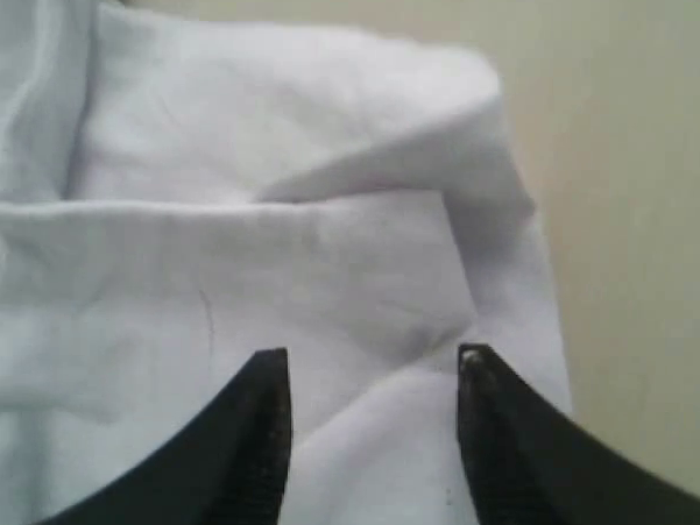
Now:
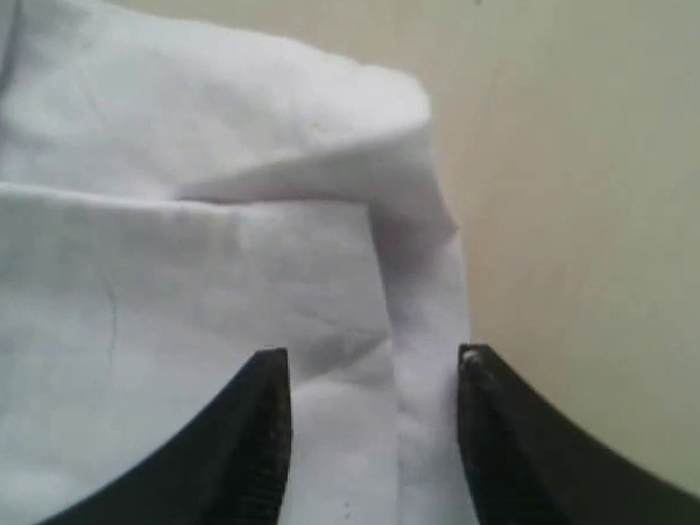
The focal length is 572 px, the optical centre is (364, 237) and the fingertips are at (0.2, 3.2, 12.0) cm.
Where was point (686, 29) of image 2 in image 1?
out of view
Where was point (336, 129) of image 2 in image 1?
[403, 117]
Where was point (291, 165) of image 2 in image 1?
[364, 158]
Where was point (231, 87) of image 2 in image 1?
[297, 86]
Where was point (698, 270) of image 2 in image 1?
out of view
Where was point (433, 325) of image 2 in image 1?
[519, 308]
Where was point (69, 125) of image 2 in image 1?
[152, 140]
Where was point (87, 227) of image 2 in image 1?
[178, 236]
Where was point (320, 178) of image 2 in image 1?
[394, 168]
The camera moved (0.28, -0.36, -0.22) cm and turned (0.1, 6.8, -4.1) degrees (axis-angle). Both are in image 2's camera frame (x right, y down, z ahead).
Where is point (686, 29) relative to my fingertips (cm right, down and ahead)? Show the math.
In image 1: out of view, so can't triangulate
Depth: about 10.6 cm
Right of the camera = (x - centre x) * depth / focal length = (686 - 364) * 10.6 / 572 = 6.0 cm
Down from the camera = (y - centre y) * depth / focal length = (29 - 237) * 10.6 / 572 = -3.9 cm
From the fingertips = (right, down, depth) - fingertips = (6.0, -3.9, 10.6) - (0.2, 3.2, 12.0) = (5.8, -7.1, -1.4) cm
Would the fingertips close on that exact spot? no
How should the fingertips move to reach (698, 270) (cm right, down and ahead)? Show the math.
In image 1: out of view, so can't triangulate
Depth: about 11.7 cm
Right of the camera = (x - centre x) * depth / focal length = (698 - 364) * 11.7 / 572 = 6.8 cm
Down from the camera = (y - centre y) * depth / focal length = (270 - 237) * 11.7 / 572 = 0.7 cm
From the fingertips = (right, down, depth) - fingertips = (6.8, 0.7, 11.7) - (0.2, 3.2, 12.0) = (6.6, -2.5, -0.3) cm
Would the fingertips close on that exact spot? no
